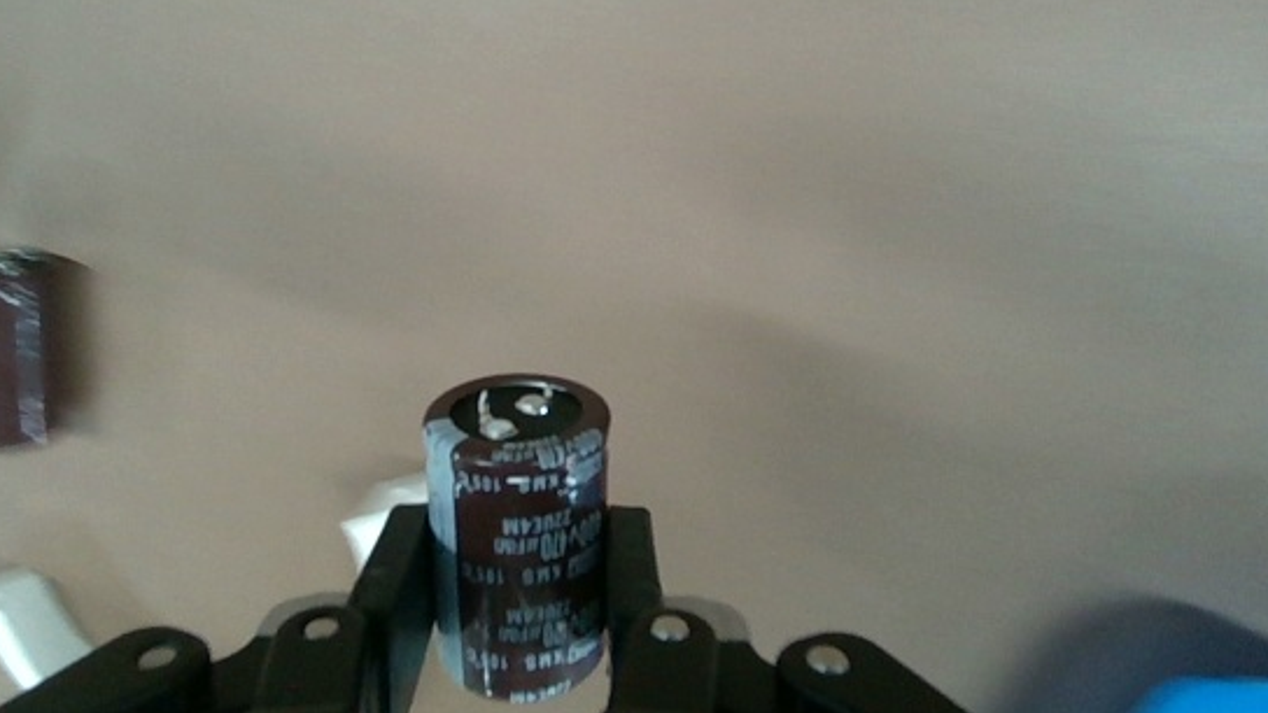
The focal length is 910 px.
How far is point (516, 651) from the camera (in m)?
0.148
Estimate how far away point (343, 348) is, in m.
0.293
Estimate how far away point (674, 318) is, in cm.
27.3
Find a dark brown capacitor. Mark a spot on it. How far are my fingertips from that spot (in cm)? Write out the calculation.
Where the fingertips would meet: at (517, 589), depth ~ 16.4 cm
Dark brown capacitor: at (516, 441), depth ~ 14.8 cm
Forward = object depth - fingertip depth = 14.8 - 16.4 = -1.6 cm
Right of the fingertips ~ 0.1 cm
Down from the fingertips ~ -3.0 cm
Straight-line distance = sqrt(forward**2 + right**2 + down**2) = sqrt((-1.6)**2 + 0.1**2 + (-3.0)**2) = 3.4 cm
